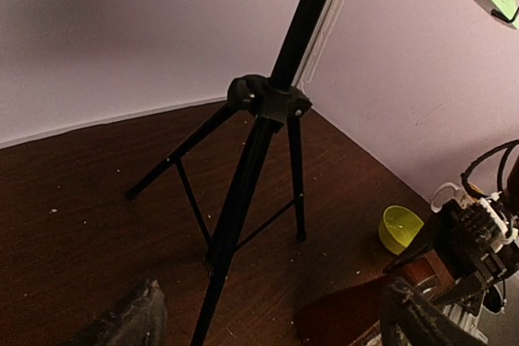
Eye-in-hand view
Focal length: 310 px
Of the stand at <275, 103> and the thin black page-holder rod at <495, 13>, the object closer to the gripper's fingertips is the stand.
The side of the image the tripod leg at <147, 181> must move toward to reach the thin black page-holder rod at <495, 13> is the right.
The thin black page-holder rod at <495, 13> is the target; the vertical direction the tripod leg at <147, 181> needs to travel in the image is up.
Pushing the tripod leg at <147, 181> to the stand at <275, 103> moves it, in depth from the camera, closer
